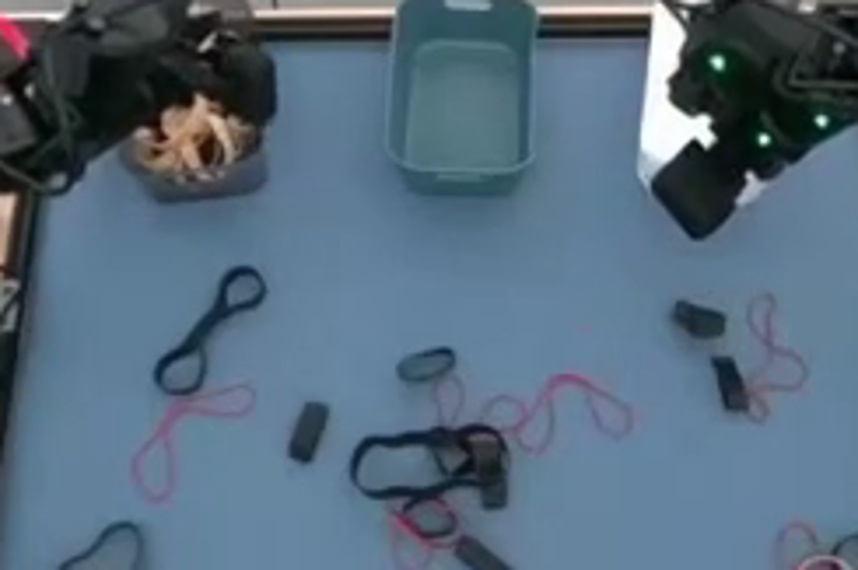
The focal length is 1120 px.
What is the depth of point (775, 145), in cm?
82.7
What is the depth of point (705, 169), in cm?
85.0
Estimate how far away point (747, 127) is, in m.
0.840
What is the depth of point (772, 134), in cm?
82.1
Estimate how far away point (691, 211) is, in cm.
83.9
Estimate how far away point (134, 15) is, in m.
0.803
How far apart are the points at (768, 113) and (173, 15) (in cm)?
45.9
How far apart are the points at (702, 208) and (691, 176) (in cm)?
2.5
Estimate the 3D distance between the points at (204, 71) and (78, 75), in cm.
13.1
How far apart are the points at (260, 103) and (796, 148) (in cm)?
41.5
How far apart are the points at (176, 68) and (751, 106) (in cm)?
44.9
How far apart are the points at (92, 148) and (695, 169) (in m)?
0.456
